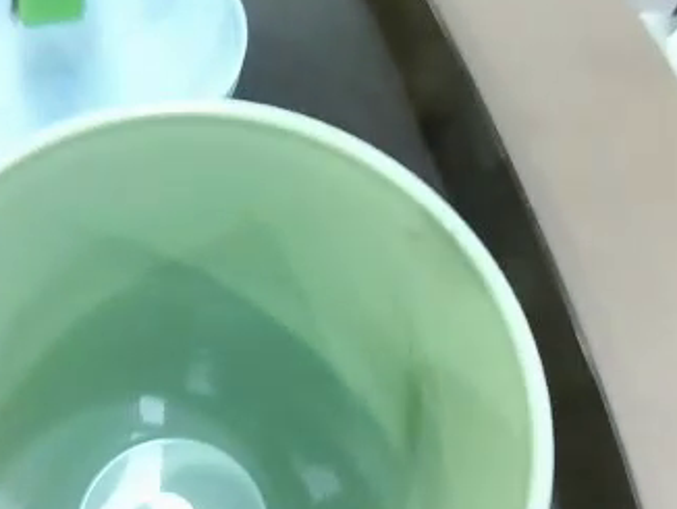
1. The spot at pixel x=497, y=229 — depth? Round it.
29 cm
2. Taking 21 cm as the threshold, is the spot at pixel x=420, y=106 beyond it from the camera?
yes
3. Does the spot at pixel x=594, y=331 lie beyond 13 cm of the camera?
yes
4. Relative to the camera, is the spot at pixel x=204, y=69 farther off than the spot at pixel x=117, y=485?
yes
